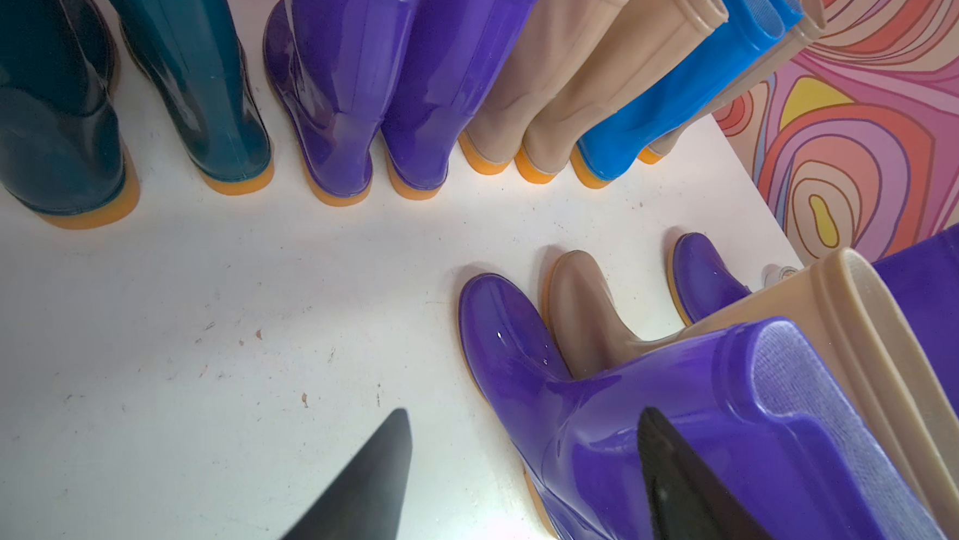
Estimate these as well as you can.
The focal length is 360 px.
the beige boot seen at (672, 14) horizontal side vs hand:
right
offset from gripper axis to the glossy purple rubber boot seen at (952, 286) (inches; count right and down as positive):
[+13.3, +3.3]
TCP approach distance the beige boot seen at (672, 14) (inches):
10.8
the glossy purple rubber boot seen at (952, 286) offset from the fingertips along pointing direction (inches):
6.8
